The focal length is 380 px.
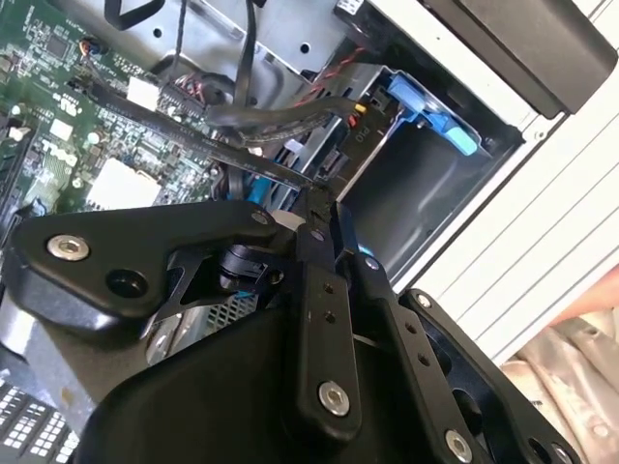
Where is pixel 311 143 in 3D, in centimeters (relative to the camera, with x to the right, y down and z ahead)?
(0.2, -4.6, 20.1)

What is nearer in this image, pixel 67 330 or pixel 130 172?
pixel 67 330

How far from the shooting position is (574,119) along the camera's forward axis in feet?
1.090

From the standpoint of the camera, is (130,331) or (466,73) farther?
(466,73)

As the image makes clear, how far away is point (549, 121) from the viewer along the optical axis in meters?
0.157

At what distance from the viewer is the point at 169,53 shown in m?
0.280

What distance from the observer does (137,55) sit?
27.8 cm

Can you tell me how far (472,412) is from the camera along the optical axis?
0.092m

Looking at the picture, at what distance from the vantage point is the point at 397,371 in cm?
8.0

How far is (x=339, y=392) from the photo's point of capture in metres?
0.066

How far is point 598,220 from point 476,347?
0.367 metres

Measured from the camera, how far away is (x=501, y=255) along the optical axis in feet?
1.269

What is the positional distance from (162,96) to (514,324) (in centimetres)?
42.4

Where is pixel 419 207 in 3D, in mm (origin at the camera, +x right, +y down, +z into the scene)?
(62, -14, 216)

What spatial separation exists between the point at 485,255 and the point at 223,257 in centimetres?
34.8

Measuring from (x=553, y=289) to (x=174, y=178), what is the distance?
1.322ft

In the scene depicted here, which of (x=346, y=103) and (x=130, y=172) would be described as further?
(x=130, y=172)
